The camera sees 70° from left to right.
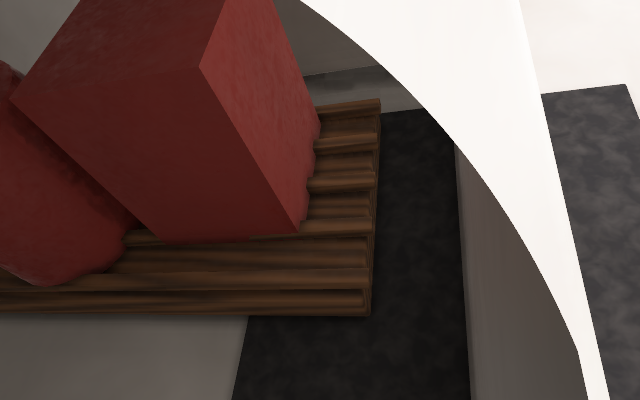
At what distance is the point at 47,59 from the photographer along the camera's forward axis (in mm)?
981

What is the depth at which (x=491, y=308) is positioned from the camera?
7.84 inches

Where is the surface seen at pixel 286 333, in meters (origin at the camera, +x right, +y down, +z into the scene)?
(-0.090, 0.359, 1.223)

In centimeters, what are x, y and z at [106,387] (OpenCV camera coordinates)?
(-61.0, 53.5, 130.1)

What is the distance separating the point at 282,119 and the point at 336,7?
1173mm

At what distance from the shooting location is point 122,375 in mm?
1309

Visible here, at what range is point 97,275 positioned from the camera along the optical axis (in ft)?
4.401

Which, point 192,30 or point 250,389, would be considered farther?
point 250,389

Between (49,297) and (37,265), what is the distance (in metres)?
0.172

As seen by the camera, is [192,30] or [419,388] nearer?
[192,30]

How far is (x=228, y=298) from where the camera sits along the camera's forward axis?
1218 millimetres

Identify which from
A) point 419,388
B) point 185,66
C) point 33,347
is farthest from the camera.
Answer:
point 33,347

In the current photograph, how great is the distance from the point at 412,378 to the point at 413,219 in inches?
17.45

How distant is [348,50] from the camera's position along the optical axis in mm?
1555

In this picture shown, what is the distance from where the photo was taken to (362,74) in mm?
1785

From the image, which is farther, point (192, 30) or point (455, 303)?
point (455, 303)

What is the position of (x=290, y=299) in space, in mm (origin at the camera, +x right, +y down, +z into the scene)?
(-75, 255, 1165)

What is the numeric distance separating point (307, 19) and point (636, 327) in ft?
4.039

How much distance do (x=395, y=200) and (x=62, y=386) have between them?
1.130 metres

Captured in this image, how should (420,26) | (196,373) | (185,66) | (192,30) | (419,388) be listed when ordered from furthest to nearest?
1. (196,373)
2. (419,388)
3. (192,30)
4. (185,66)
5. (420,26)

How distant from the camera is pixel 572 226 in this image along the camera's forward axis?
1174 millimetres

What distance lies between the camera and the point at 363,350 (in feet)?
3.738

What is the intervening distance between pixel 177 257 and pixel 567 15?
1.597m
